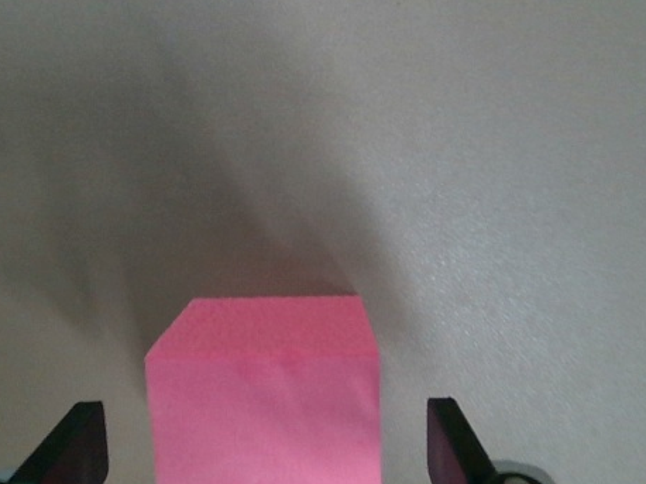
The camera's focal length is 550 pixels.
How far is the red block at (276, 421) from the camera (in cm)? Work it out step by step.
True size ≈ 5.7 cm
Endpoints: (152, 424), (379, 419)
Size in the image = sqrt((379 - 152)^2 + (424 - 419)^2) = 227 px
Distance from the camera = focal length * true size / size in the image = 550 * 5.7 / 227 = 13.8 cm
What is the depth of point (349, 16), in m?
0.184
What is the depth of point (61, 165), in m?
0.191
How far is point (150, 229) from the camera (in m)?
0.193
